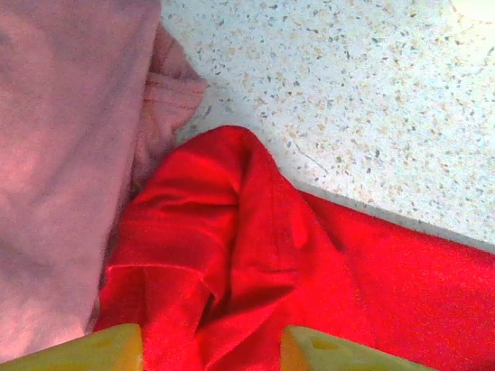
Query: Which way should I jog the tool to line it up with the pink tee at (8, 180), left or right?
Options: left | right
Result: left
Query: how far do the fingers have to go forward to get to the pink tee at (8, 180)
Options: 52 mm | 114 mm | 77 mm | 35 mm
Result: 77 mm
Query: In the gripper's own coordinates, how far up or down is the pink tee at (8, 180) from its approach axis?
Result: up by 16 mm
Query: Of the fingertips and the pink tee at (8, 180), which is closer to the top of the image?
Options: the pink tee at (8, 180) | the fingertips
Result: the pink tee at (8, 180)
